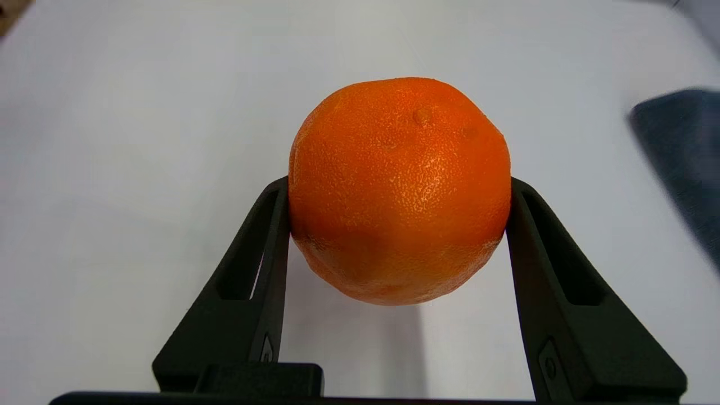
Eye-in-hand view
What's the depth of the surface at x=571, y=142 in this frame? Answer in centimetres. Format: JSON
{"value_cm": 28.2}
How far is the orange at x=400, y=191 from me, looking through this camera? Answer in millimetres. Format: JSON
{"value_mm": 93}
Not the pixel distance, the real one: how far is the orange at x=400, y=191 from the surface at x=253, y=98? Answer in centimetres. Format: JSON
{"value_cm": 20.6}
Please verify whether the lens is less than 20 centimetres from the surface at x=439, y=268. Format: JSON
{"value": true}
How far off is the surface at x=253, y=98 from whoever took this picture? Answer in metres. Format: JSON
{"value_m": 0.264}
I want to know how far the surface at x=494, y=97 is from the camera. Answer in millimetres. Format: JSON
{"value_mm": 300}
